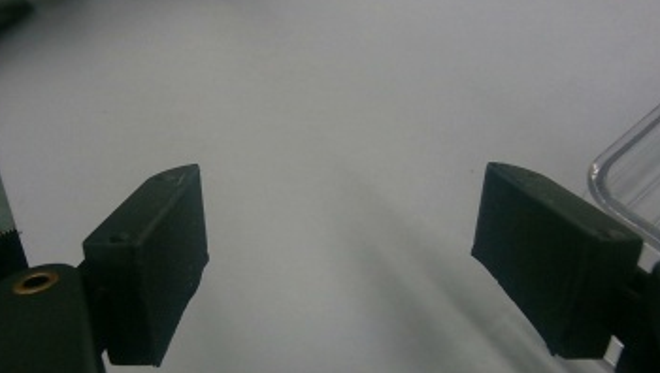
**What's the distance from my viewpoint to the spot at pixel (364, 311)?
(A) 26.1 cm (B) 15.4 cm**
(B)

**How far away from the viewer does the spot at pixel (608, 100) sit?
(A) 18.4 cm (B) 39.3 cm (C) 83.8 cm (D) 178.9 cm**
(A)

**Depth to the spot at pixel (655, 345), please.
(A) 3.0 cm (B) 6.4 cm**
(B)

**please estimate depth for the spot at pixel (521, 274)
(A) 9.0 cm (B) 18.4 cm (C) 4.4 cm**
(A)

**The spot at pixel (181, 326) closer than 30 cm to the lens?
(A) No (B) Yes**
(B)

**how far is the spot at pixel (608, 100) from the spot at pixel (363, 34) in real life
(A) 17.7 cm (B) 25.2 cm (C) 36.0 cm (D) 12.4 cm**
(D)

